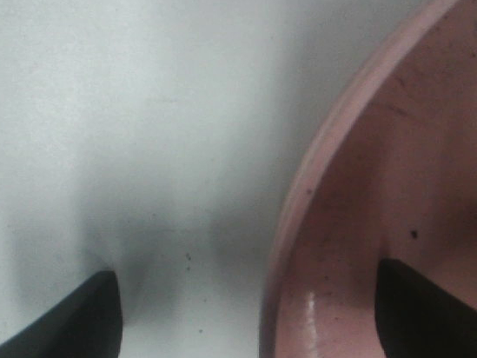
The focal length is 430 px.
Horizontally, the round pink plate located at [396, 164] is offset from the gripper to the right.
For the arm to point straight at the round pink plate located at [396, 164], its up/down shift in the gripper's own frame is 37mm up.
